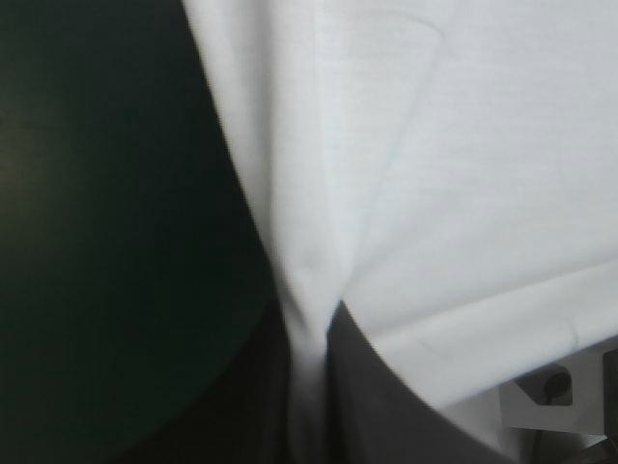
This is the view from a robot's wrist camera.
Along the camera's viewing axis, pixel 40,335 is 16.5 cm out.
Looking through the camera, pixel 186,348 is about 17.6 cm away.
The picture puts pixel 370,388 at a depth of 7.8 cm.
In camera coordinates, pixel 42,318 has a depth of 16.3 cm.
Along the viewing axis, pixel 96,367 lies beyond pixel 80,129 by 2.5 cm.
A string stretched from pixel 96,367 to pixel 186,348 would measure 3.2 cm.
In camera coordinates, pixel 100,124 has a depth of 14.8 cm.
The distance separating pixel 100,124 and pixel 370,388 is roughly 11.5 cm.
